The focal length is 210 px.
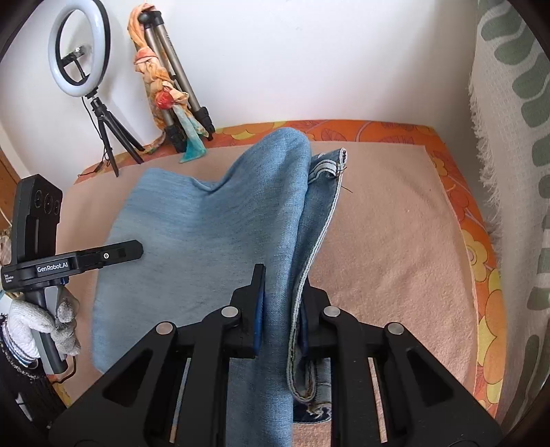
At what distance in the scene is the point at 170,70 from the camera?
0.915ft

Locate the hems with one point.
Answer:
[330,165]

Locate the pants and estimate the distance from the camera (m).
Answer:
(213, 227), 0.192 m

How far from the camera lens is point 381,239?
199 millimetres

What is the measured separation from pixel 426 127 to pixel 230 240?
409 mm

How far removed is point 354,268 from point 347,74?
0.312 m

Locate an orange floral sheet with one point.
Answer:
[481,275]

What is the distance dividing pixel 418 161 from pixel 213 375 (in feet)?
1.090

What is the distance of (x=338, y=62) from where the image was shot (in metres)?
0.273

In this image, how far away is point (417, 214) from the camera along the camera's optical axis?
20.4cm

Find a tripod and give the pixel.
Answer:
(79, 48)

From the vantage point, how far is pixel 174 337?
61 millimetres

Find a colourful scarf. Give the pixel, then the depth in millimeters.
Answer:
[161, 86], 255 millimeters

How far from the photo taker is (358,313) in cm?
16.2

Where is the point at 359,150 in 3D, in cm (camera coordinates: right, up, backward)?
(12.6, 9.9, -29.0)

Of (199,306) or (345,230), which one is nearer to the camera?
(199,306)

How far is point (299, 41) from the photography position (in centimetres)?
25.5

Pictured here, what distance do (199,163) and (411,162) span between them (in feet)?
1.122

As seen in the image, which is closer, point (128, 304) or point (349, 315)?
point (349, 315)

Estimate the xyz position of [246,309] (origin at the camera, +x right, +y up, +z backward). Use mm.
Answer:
(-12, -38, -80)

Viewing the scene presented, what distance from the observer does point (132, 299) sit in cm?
15.2

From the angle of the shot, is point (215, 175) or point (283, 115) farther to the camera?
point (283, 115)

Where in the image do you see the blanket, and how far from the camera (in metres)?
(395, 241), 0.194 metres
